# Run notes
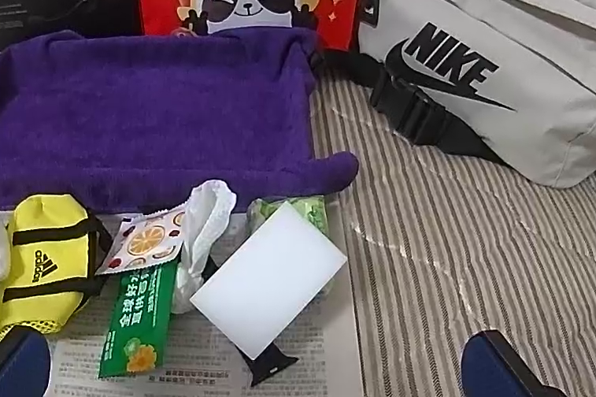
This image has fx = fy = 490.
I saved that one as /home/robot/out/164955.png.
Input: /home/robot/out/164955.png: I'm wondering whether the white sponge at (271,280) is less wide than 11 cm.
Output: Yep
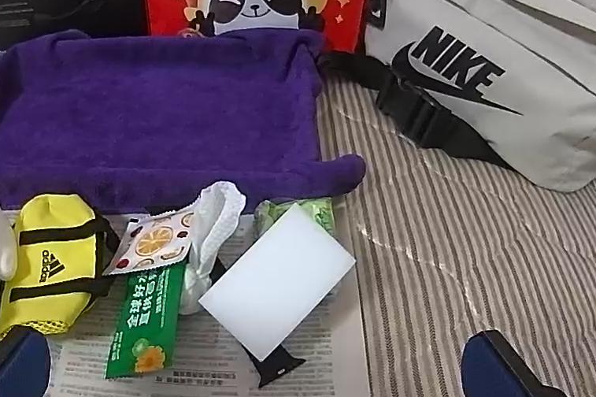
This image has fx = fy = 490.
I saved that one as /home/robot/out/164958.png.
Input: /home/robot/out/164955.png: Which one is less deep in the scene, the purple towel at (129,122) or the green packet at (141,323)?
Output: The green packet
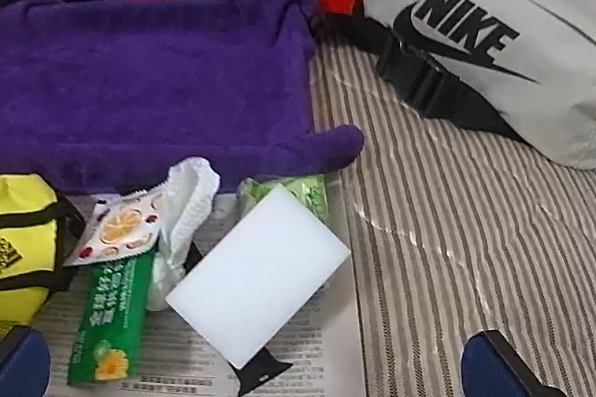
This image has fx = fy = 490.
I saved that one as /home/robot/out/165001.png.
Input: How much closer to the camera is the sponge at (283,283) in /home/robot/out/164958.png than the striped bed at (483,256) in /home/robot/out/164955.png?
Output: 6.8 cm
